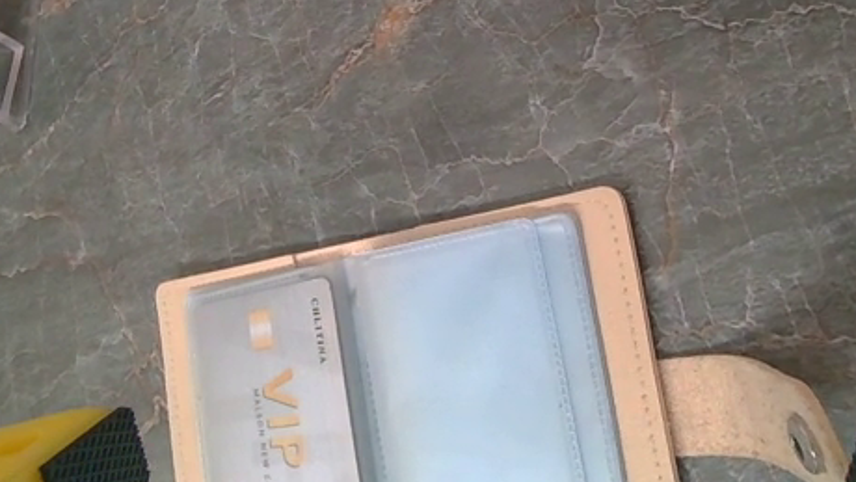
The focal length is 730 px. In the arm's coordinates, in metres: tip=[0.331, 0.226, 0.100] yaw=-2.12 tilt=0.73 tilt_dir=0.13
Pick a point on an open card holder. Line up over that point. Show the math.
Open card holder: pixel (613, 306)
Spot straight below the gripper: (674, 352)
Gap right in the image ~ -0.013 m
Gap up in the image ~ 0.010 m
Image right, in the arm's axes = (cos(yaw), sin(yaw)) = (cos(-2.12), sin(-2.12)) = (-0.522, -0.853)
Image up, in the arm's axes = (-sin(yaw), cos(yaw)) = (0.853, -0.522)
Move = gap right * image right + gap up * image up = -0.013 * (-0.522, -0.853) + 0.010 * (0.853, -0.522) = (0.015, 0.006) m
Goal = tip + move = (0.331, 0.226) + (0.015, 0.006) = (0.346, 0.232) m
Length of the move = sqrt(0.015**2 + 0.006**2) = 0.016 m
Lined up already (within 0.02 m)? 0.016 < 0.02, so yes
